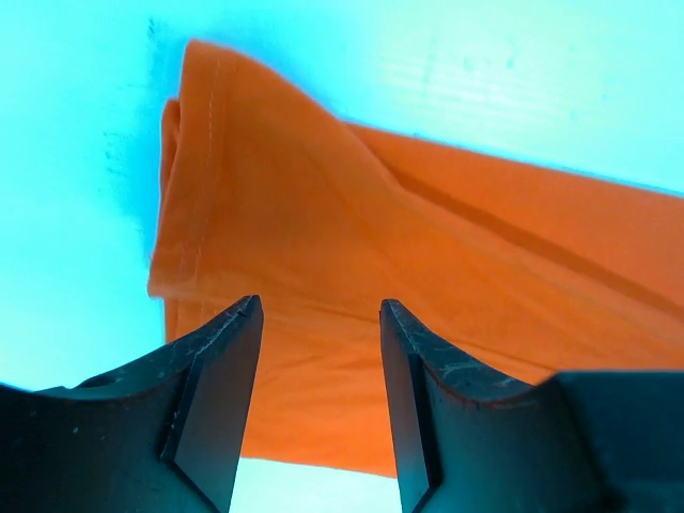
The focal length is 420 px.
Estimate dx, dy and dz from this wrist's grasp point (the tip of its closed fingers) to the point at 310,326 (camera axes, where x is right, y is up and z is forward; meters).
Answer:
(-0.007, -0.017, 0.067)

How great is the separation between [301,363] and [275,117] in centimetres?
12.6

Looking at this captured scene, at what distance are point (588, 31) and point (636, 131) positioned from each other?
0.048 meters

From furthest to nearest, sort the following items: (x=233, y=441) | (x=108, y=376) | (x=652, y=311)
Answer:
(x=652, y=311)
(x=233, y=441)
(x=108, y=376)

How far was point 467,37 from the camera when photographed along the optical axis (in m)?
0.164

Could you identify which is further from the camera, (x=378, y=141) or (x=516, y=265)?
(x=516, y=265)

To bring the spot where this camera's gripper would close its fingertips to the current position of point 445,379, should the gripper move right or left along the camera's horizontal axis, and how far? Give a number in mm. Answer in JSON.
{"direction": "right", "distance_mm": 26}

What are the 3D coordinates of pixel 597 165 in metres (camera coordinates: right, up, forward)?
(0.116, 0.042, 0.183)

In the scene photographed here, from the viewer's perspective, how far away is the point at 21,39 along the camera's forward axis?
0.164m

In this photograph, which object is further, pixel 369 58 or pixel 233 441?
pixel 369 58

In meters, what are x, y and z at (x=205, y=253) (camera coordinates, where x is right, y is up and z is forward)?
(-0.058, 0.003, 0.190)

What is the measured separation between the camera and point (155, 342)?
0.222 m

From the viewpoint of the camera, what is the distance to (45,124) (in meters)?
0.177

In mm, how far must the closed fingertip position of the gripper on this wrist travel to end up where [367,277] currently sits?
60

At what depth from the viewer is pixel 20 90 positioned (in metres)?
0.172

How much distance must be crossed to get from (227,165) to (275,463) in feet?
0.601

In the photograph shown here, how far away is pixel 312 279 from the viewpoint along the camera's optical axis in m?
0.205

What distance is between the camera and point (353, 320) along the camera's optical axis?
0.214 metres

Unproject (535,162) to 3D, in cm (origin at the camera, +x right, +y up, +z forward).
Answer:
(8.9, 4.3, 18.3)

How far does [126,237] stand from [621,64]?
0.227 metres

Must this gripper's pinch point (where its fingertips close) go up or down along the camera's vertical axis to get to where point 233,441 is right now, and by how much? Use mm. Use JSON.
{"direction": "down", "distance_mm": 33}

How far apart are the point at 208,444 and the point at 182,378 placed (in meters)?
0.023

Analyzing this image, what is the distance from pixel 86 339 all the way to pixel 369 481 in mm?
187

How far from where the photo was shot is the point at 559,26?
0.531 ft

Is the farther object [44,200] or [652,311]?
[652,311]

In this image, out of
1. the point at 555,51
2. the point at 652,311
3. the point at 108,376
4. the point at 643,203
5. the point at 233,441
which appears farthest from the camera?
the point at 652,311

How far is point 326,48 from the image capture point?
166 mm
